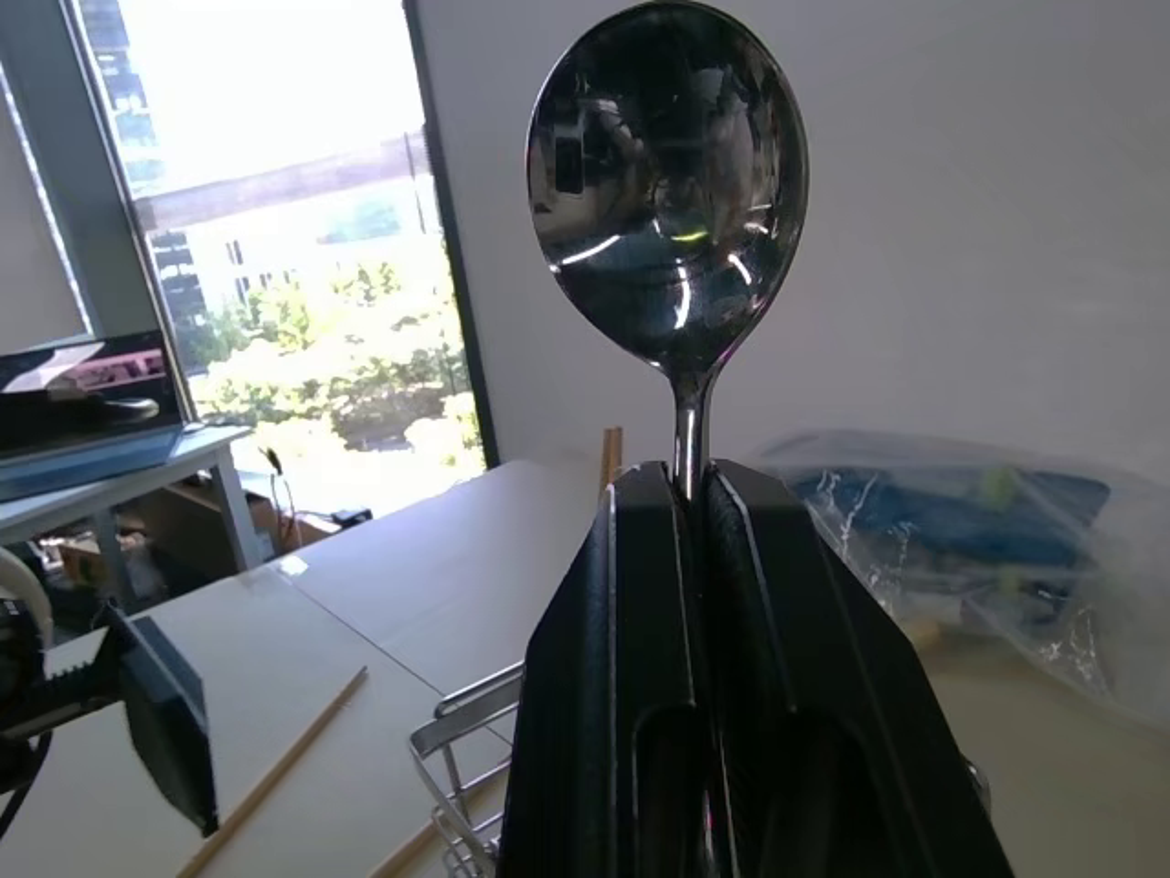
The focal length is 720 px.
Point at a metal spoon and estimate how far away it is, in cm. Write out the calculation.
Location: (668, 154)
Endpoints: (574, 303), (805, 169)
Span in pixels = sqrt((805 - 574)^2 + (303 - 169)^2) = 267 px
Actual span ≈ 4.0 cm
Distance from the camera = focal length * actual span / span in pixels = 720 * 4.0 / 267 = 10.8 cm
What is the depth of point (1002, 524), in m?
0.457
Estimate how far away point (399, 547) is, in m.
0.762
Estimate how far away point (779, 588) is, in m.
0.067
